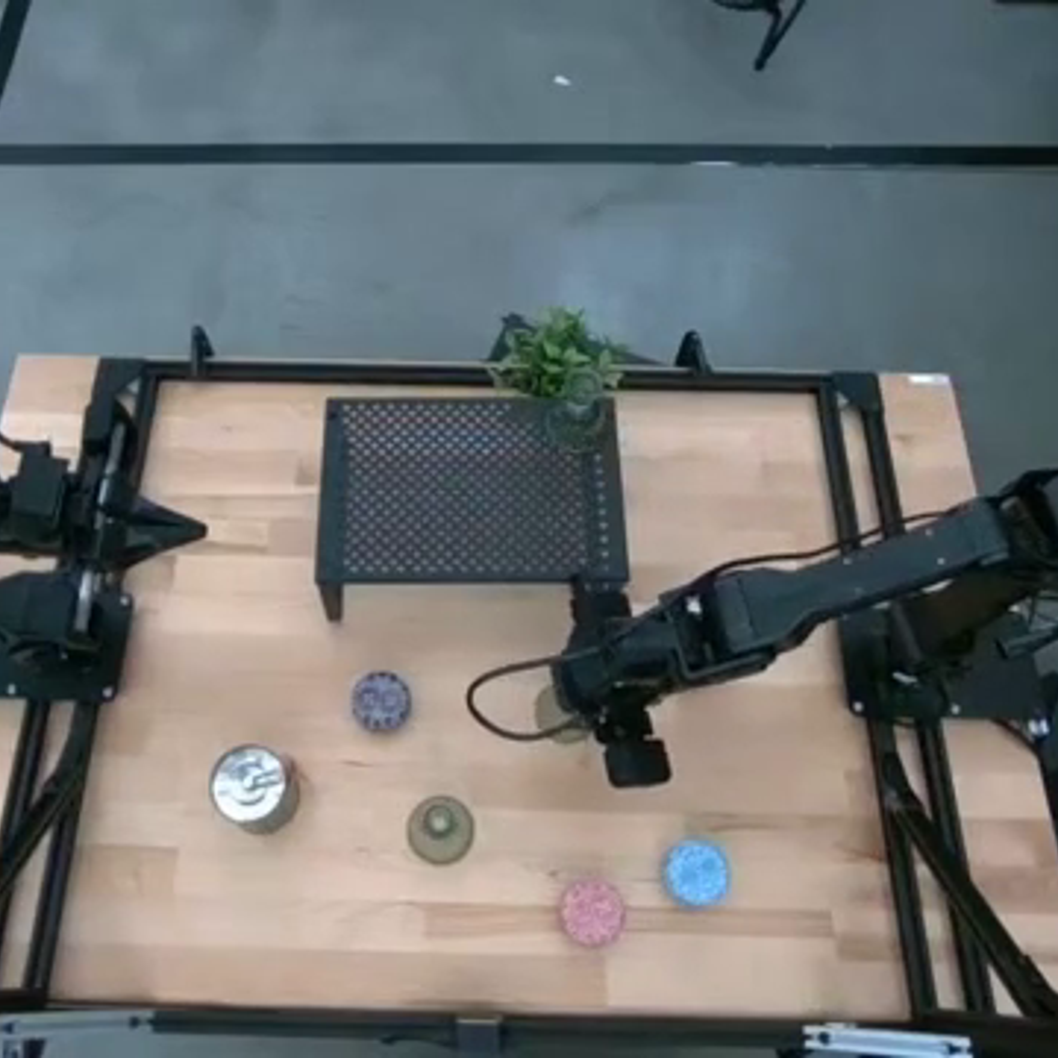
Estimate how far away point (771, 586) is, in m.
0.730
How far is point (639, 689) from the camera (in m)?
0.820
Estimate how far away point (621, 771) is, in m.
0.834
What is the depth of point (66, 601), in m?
0.669
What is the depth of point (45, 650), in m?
0.915
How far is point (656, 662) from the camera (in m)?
0.760
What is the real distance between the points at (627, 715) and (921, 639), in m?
0.294
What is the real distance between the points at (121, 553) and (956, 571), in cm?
61.9
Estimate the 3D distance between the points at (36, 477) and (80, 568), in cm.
8.8
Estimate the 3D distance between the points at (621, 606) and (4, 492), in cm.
55.0
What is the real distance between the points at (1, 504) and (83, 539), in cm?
6.6
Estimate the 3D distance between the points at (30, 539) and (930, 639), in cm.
79.3
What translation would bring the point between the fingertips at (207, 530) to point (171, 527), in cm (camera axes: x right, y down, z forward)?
-2.9, -0.2, 0.5
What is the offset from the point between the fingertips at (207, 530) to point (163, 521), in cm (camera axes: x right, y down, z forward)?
-3.2, -0.7, -0.5
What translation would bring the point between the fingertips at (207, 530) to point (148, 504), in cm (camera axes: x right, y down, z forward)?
-4.2, -2.0, -0.9
